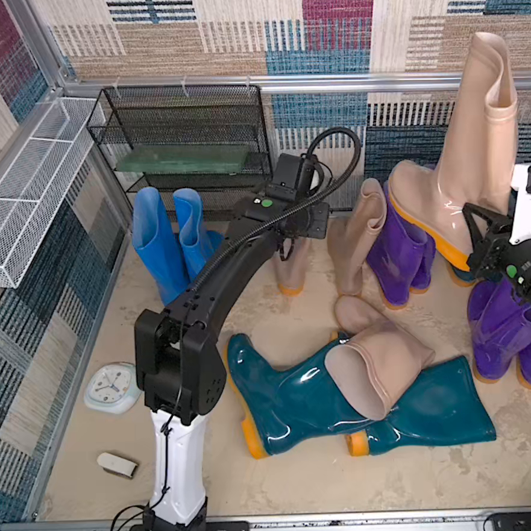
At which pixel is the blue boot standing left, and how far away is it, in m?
(153, 237), 0.826 m
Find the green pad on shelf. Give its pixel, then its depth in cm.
(139, 158), 99.7 cm
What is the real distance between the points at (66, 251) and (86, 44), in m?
0.424
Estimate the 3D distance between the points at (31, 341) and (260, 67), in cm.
69.7
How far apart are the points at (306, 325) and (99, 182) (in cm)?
62.3
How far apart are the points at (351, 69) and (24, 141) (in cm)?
63.4
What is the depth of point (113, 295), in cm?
107.3
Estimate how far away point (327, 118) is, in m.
1.055
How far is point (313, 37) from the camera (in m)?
0.900
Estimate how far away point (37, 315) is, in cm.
87.8
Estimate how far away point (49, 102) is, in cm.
90.2
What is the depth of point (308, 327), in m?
1.011
